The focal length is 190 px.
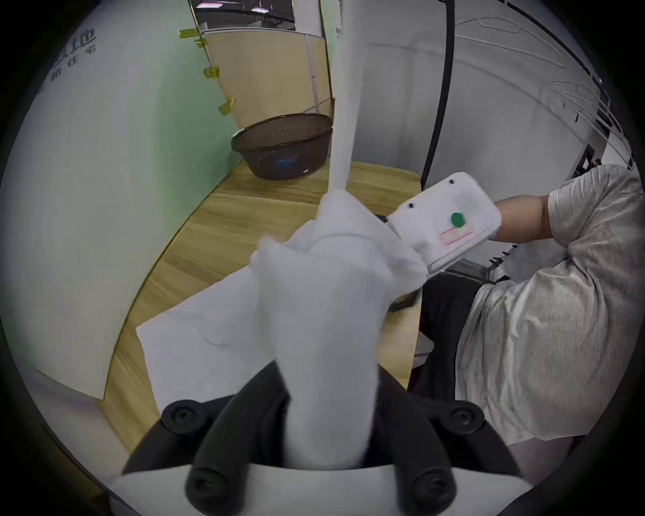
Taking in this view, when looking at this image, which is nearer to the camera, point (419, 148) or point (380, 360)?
point (380, 360)

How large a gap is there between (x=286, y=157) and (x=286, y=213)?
6.95 inches

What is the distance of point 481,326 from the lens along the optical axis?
0.296m

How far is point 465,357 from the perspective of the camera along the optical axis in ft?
0.953

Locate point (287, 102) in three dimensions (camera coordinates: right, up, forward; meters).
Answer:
(-0.230, 1.013, 0.957)

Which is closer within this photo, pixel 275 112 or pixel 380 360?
pixel 380 360

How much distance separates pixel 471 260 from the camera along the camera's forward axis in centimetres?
113.6

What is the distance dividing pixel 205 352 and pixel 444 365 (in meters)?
0.492

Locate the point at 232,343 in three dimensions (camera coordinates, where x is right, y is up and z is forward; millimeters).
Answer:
(-166, -157, 305)

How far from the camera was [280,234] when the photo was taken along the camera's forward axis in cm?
47.0

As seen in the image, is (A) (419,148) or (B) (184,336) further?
(A) (419,148)

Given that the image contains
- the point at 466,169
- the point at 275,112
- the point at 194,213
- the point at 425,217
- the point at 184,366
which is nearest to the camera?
the point at 425,217

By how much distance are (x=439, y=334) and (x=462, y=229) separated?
1.106 ft

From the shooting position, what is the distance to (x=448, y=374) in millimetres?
297

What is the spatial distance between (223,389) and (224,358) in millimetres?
60

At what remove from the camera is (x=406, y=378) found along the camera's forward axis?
270 millimetres

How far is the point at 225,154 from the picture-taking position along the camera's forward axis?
2.121 feet

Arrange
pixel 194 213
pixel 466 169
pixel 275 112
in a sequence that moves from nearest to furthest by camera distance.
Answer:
1. pixel 194 213
2. pixel 466 169
3. pixel 275 112

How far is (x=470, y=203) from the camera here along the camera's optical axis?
16.6 centimetres

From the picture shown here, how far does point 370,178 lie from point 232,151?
22.88 inches

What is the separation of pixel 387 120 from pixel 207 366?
1070mm

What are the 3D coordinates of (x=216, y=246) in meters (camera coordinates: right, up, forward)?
(-0.289, 0.033, 0.469)

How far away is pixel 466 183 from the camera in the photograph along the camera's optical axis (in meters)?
0.173
